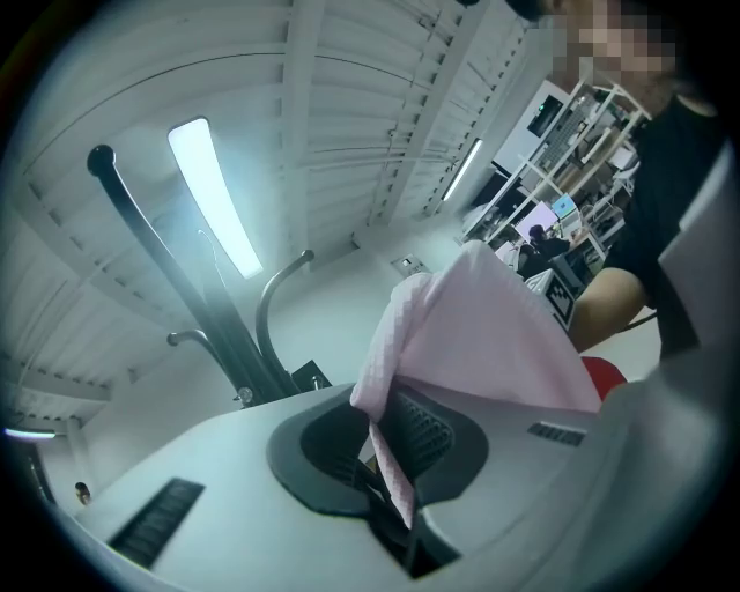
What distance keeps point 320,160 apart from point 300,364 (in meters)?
2.014

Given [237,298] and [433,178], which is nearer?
[237,298]

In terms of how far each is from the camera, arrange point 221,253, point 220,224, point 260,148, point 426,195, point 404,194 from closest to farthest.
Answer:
point 220,224
point 260,148
point 221,253
point 404,194
point 426,195

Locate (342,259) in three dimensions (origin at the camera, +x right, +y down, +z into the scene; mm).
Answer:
(-428, -486, 2494)

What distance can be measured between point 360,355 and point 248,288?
1.581 metres

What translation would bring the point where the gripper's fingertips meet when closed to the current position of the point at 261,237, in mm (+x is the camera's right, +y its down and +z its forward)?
(-1093, -597, 1397)

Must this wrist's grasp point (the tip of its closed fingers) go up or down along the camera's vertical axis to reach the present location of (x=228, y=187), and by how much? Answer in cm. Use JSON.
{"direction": "up", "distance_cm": 59.4}

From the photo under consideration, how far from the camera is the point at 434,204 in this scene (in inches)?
136.33

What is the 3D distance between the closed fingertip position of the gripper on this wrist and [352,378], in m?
1.915

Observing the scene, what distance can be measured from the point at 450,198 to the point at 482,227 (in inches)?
38.72

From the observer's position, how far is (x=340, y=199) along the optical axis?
185.3 centimetres

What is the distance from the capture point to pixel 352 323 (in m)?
2.079

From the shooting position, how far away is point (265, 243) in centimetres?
159.6

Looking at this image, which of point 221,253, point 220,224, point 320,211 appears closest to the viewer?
point 220,224

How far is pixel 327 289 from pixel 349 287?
0.291m

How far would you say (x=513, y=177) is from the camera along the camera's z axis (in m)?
2.021

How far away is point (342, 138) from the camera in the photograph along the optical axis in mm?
1211

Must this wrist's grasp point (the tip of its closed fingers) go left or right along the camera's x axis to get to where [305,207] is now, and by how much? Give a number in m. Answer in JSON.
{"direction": "left", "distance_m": 0.601}

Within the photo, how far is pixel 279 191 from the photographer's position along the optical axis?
4.153 feet

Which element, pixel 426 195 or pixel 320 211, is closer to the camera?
pixel 320 211

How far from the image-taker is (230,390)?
4.554ft

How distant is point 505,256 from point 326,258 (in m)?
2.265

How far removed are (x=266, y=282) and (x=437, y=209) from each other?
374.0cm

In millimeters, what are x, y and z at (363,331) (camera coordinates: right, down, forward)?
(-103, 465, 2066)

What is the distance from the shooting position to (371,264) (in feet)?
8.428

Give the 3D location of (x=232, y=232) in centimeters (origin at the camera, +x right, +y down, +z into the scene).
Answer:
(-84.5, -36.4, 86.3)

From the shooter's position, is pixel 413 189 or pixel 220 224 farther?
pixel 413 189
